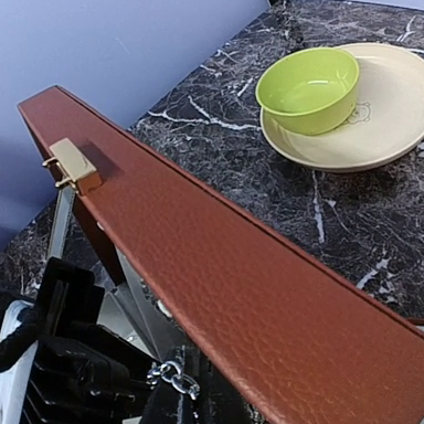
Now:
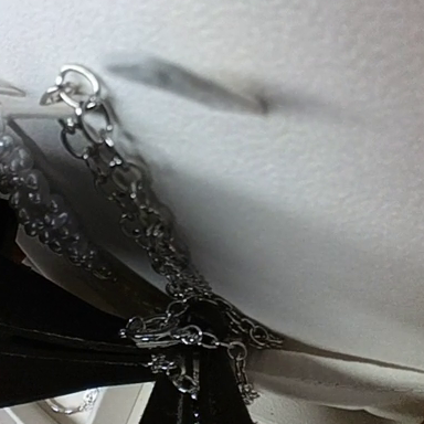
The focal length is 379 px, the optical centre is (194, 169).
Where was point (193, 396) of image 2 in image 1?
on the gripper
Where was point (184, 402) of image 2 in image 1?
on the gripper
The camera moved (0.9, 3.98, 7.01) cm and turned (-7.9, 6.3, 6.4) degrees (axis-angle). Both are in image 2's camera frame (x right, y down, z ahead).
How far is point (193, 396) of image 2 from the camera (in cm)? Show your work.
Match in image 1: it moves with the camera, so can't triangulate
Depth: about 7.2 cm
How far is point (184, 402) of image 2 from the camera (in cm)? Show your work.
Match in image 1: it moves with the camera, so can't triangulate
Depth: about 7.0 cm
